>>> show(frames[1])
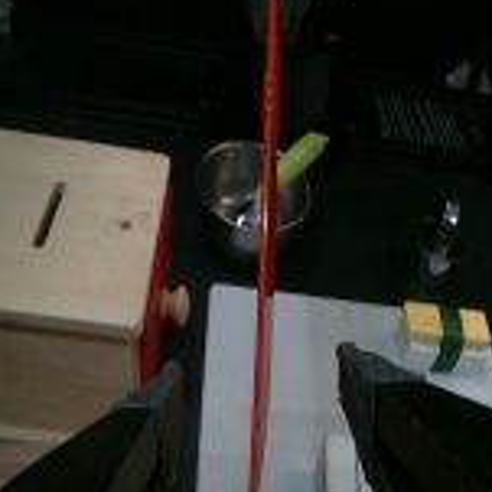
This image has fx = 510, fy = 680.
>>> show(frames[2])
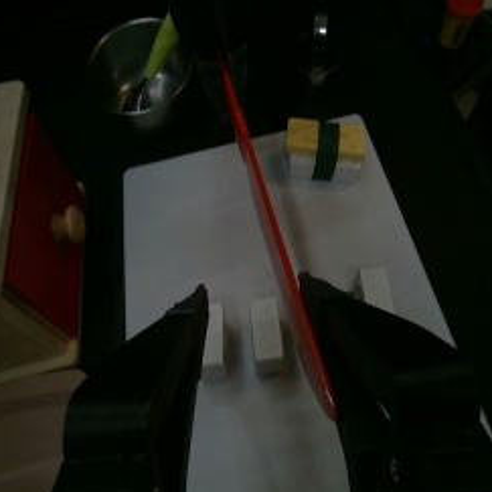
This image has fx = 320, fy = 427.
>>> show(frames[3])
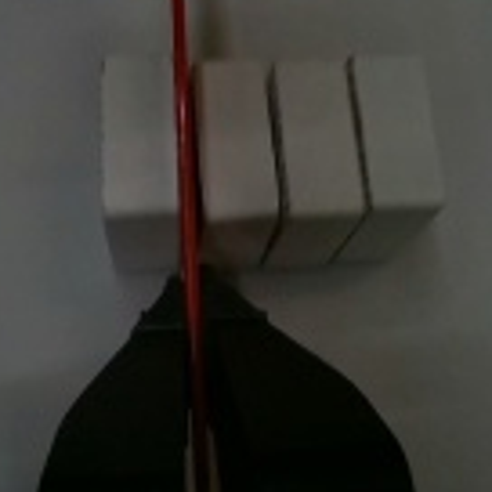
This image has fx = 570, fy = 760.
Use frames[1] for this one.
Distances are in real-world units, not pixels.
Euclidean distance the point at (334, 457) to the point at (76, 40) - 23 in
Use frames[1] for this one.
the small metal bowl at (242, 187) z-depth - 22 in
